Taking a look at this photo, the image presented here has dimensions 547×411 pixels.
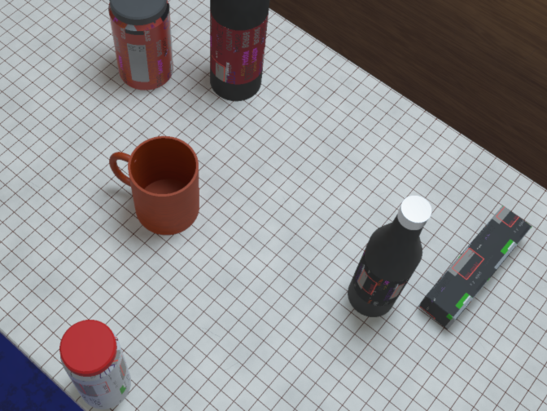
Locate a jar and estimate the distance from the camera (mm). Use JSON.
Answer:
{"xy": [95, 364], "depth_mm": 723}

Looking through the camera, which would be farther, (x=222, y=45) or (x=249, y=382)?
(x=222, y=45)

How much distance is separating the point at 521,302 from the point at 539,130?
35.9 centimetres

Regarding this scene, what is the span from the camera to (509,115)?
3.982 feet

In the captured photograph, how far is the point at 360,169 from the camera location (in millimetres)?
1028

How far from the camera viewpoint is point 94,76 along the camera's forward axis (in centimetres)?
106.9

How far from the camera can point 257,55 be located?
99.4 centimetres

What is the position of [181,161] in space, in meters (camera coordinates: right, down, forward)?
(-0.118, -0.057, 0.944)

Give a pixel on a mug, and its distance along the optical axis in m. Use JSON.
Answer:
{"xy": [162, 175], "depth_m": 0.983}

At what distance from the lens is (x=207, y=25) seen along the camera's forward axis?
1.130 metres

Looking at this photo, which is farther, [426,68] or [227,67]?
[426,68]

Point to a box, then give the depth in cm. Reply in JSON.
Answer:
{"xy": [474, 267], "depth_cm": 93.0}

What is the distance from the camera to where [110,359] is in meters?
0.727

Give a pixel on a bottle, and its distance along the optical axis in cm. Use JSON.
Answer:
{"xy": [389, 259], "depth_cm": 79.5}

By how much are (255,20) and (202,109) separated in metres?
0.178

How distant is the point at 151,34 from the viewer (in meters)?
0.960

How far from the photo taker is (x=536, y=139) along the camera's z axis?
1.214 m

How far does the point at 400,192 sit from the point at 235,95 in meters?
0.269

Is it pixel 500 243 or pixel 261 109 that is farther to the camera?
pixel 261 109

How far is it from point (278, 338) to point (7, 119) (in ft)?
1.600

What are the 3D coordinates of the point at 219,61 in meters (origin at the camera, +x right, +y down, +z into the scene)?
(-0.073, -0.195, 1.001)
